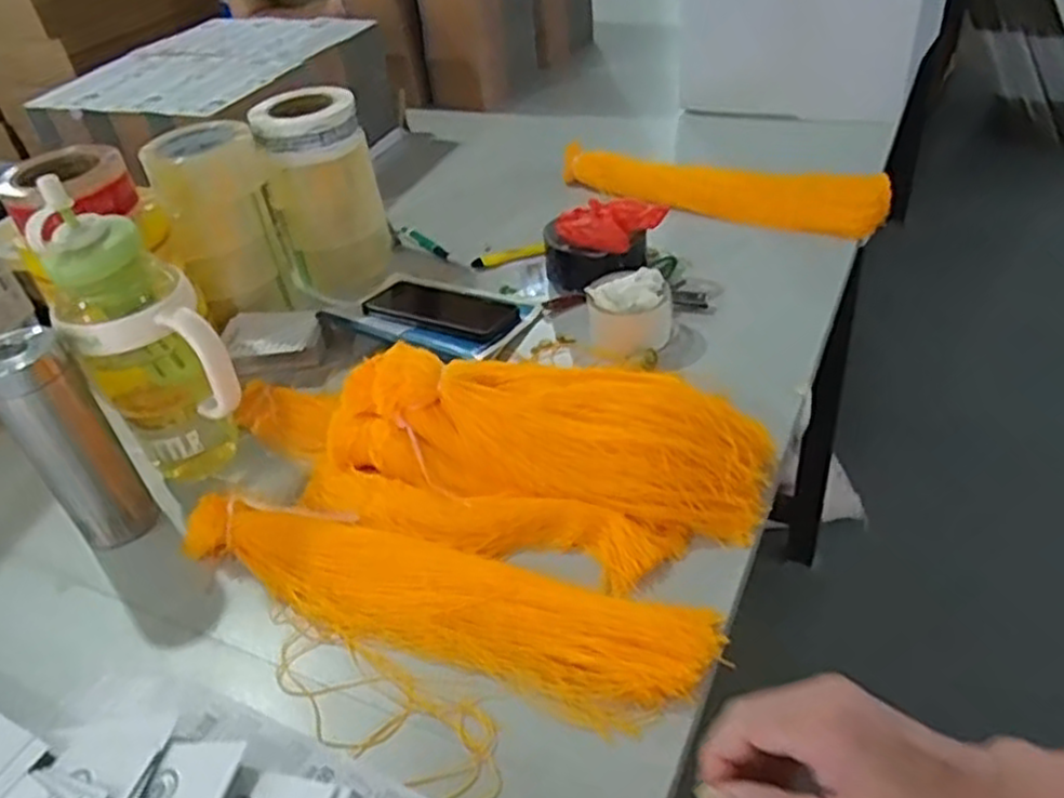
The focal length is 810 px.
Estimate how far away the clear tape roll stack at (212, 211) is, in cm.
91.0
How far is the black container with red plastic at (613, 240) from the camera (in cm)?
90.3
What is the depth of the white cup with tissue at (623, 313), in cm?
82.8
